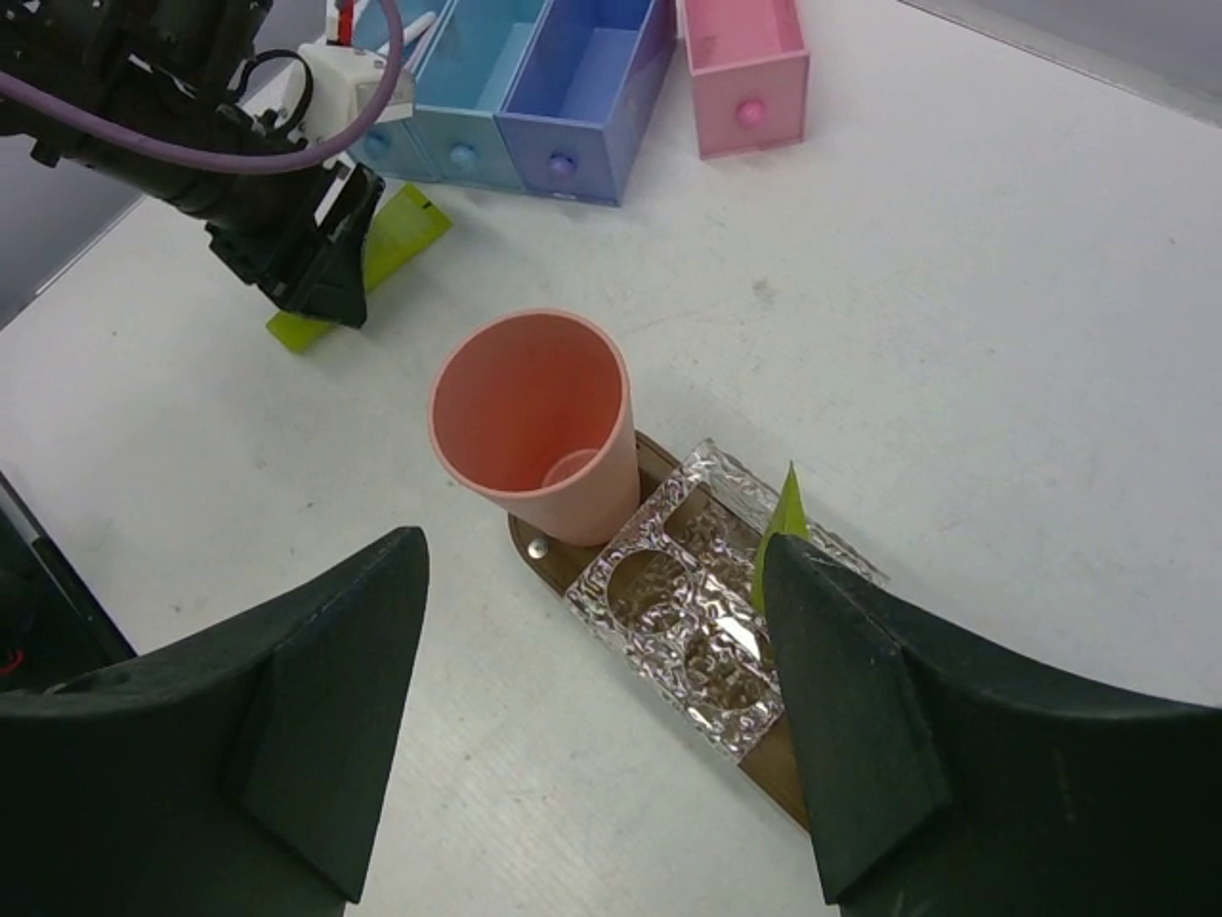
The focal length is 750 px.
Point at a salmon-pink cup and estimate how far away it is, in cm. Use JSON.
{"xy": [531, 428], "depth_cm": 40.2}
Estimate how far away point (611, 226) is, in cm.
52.9
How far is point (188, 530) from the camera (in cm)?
50.5
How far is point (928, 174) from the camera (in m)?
0.497
